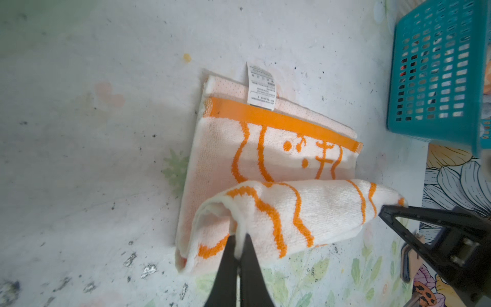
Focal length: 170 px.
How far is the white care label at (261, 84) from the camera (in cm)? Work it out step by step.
Physical size ≈ 3.8 cm
Endpoints: (261, 68), (262, 107)
Size in the image = sqrt((262 - 261)^2 + (107 - 68)^2) = 39 px
Depth = focal length * physical size / size in the image = 170 * 3.8 / 39 = 16.6 cm
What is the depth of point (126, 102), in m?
0.115
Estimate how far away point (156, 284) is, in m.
0.131
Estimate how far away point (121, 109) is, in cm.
11.3
